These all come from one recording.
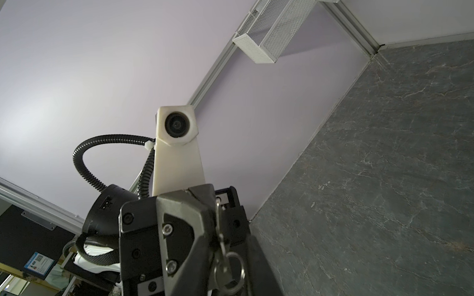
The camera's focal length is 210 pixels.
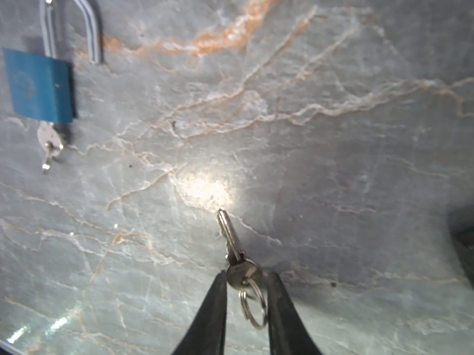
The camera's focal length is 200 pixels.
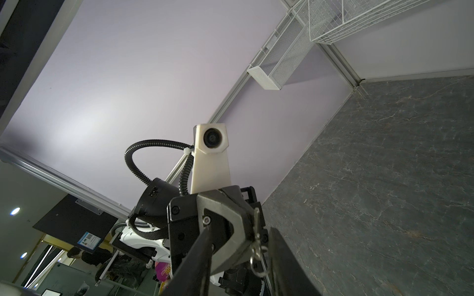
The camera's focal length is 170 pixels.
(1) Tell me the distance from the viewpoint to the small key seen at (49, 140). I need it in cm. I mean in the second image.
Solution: 9.8 cm
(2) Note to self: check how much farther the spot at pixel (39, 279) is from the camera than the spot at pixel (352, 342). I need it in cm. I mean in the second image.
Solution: 5.0 cm
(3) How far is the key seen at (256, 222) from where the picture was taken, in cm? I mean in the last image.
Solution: 10.7 cm
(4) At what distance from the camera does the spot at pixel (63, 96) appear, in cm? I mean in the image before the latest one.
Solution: 8.8 cm
